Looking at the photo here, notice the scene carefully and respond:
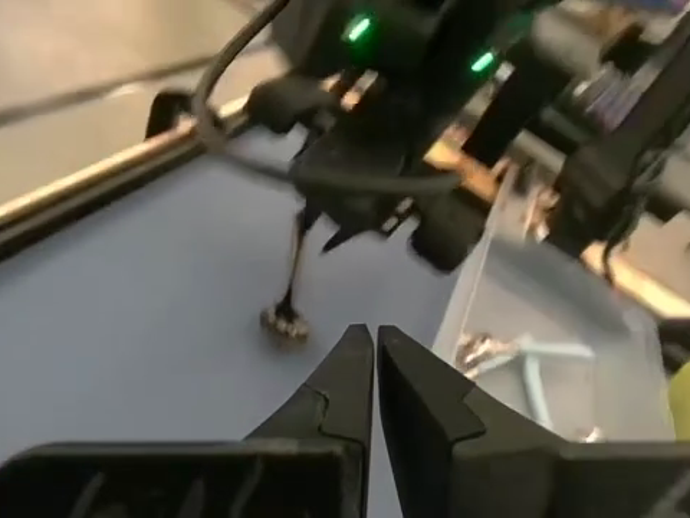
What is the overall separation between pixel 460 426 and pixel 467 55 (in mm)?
243

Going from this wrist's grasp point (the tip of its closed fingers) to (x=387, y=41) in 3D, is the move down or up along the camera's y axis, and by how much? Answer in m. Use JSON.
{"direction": "up", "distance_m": 0.131}

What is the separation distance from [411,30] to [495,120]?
0.676 meters

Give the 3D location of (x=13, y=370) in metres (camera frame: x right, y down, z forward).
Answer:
(-0.191, 0.064, 0.260)

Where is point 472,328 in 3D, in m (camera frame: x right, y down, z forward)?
(0.120, 0.066, 0.442)

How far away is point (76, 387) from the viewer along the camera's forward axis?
0.268 m

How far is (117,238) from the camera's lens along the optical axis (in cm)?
34.8

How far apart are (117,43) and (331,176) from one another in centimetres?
224.6

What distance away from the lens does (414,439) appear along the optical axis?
74 millimetres

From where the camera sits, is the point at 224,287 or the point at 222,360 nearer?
the point at 222,360

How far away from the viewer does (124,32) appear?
2.125 m

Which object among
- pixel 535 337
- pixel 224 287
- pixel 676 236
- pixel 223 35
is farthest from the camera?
pixel 676 236

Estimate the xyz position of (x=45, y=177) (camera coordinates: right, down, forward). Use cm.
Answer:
(-92.3, -25.0, 139.9)

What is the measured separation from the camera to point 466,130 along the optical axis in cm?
89.7

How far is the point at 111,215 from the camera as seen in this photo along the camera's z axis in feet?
1.181

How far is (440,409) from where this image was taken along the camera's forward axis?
6.6 cm

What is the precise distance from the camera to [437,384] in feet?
0.244

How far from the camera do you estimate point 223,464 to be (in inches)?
1.35

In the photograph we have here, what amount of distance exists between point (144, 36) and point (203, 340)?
231.8 cm

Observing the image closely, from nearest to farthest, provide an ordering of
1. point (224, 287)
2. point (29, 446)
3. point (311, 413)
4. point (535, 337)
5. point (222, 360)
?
point (311, 413) < point (29, 446) < point (222, 360) < point (224, 287) < point (535, 337)

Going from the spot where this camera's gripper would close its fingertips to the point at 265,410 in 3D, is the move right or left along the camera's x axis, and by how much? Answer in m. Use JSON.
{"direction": "left", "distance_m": 0.060}

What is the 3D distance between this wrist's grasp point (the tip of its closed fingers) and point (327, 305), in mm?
281

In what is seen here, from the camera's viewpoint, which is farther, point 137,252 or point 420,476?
point 137,252

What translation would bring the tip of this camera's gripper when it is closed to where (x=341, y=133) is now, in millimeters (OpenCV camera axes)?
(-10, -94, 165)

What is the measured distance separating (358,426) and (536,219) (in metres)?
0.572

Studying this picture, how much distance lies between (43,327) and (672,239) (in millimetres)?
3629

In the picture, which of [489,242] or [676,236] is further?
[676,236]
